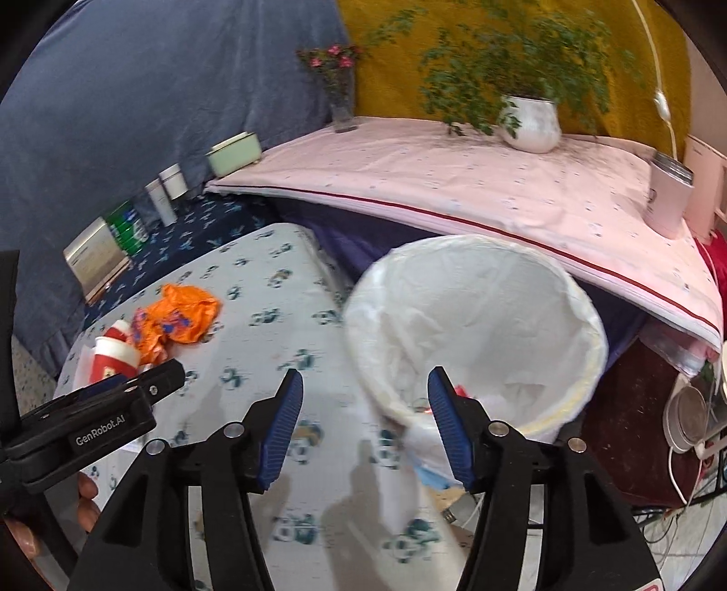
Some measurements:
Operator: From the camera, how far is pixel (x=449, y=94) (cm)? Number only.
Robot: 49.8
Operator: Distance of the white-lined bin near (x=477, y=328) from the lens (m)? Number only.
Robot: 0.399
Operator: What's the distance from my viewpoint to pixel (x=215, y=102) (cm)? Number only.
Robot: 74.6
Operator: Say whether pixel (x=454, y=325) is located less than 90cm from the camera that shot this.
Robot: Yes.
